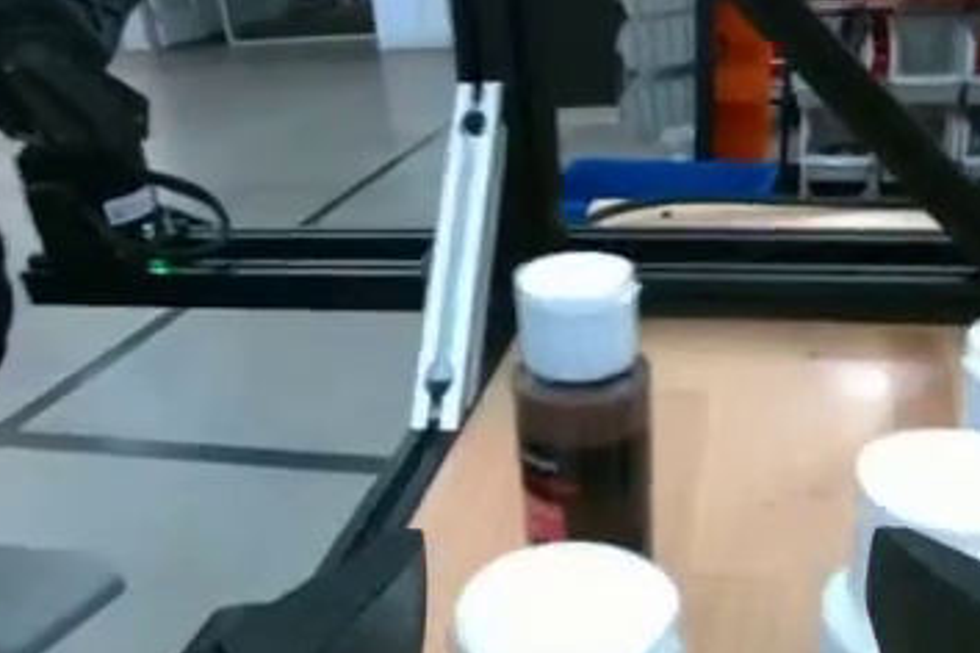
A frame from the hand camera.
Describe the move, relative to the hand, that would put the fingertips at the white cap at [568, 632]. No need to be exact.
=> 0.01 m to the left, 0.00 m down, 0.01 m back.
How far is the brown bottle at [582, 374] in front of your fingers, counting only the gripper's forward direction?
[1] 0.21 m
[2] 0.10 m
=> [2] 0.10 m
